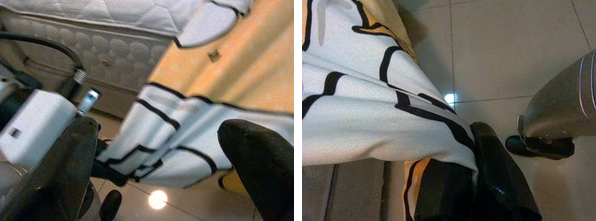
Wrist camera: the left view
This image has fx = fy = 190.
distance from camera to pixel (117,76)? -> 26.5 inches.
What's the spatial distance between pixel (117,76) and the hanging cloth at (174,139)? -> 20.0 inches.
Estimate depth: pixel (8,133). -> 4.7 inches.
